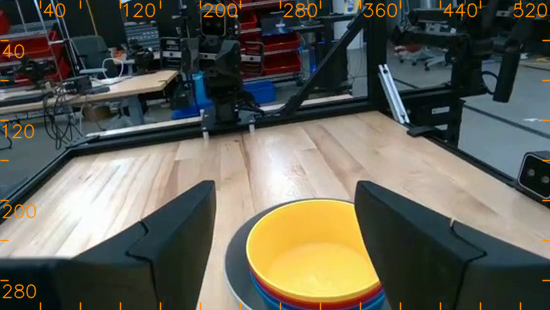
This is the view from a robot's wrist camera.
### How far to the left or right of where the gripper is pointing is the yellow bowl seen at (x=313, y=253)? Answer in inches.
right 1.6 inches

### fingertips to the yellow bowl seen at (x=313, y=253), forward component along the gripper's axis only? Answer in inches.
5.9 inches

